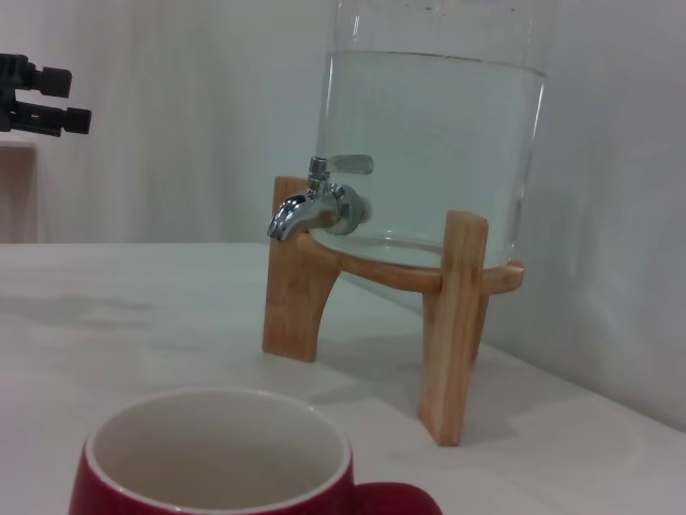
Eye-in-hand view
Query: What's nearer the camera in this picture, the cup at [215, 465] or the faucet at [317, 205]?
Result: Pretty sure it's the cup.
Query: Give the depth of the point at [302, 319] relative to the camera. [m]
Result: I'd estimate 0.513 m.
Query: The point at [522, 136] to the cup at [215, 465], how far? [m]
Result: About 0.286 m apart.
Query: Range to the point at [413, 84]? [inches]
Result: Roughly 15.3 in.
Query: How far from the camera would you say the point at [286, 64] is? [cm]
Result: Maybe 87.5 cm.
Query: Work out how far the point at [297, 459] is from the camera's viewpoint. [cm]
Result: Somewhere near 22.7 cm.
